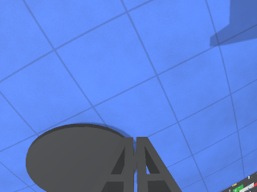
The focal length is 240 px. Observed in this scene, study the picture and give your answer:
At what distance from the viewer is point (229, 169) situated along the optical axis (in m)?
0.251

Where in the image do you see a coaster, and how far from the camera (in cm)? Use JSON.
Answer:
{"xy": [71, 158], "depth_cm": 18.8}

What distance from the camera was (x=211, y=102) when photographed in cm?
18.8

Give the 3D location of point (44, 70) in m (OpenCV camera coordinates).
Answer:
(-0.053, -0.015, 0.147)

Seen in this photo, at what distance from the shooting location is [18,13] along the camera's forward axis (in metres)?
0.125

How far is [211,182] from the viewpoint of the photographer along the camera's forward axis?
258 millimetres

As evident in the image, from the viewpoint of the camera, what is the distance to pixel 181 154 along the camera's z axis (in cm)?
21.6

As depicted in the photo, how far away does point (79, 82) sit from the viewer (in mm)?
157

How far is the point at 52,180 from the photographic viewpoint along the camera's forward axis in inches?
7.86

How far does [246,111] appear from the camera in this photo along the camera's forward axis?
204mm
